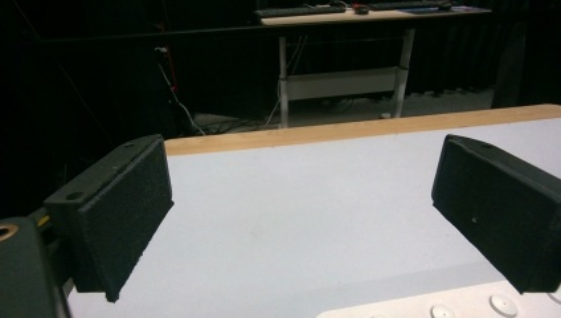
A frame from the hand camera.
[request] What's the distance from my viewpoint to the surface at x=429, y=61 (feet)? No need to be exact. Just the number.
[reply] 8
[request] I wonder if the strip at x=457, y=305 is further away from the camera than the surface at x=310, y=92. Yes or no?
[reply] no
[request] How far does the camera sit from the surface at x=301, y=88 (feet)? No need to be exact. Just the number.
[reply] 6
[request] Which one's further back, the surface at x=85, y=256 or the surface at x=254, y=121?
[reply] surface at x=254, y=121
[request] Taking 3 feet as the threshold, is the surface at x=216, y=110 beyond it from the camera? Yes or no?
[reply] yes
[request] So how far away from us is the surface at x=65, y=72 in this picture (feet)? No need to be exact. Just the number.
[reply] 4
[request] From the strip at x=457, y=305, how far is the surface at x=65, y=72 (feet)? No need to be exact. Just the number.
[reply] 5
